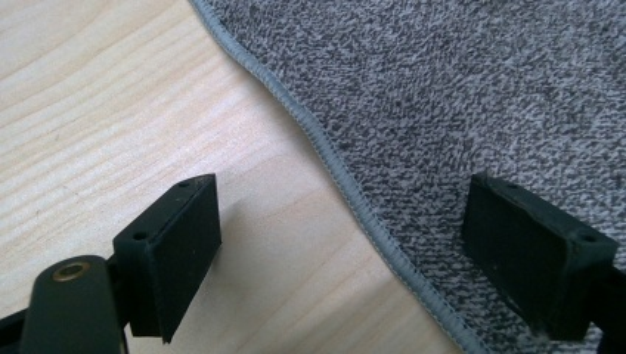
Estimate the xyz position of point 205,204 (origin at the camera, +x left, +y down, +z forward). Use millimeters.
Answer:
(27, 7, 81)

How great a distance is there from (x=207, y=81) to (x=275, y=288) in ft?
0.262

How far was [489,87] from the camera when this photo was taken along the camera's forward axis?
10.5 centimetres

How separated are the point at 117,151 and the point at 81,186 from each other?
0.65 inches

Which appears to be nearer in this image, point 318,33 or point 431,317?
point 431,317

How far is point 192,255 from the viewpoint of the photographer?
74 millimetres

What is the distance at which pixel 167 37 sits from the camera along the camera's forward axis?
129mm

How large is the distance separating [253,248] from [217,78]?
0.216ft

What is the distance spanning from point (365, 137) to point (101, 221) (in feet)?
0.299

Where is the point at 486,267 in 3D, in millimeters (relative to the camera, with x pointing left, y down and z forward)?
(-44, 23, 82)

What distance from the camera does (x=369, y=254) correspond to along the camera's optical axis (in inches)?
3.99

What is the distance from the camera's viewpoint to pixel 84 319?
4.9cm

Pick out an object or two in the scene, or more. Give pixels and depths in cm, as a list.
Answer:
- stitched hem [347,183]: 10.3 cm

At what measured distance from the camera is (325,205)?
4.19 inches

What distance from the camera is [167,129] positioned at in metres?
0.116

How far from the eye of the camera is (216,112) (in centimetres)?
11.8

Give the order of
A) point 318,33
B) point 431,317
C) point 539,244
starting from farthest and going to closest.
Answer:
point 318,33
point 431,317
point 539,244
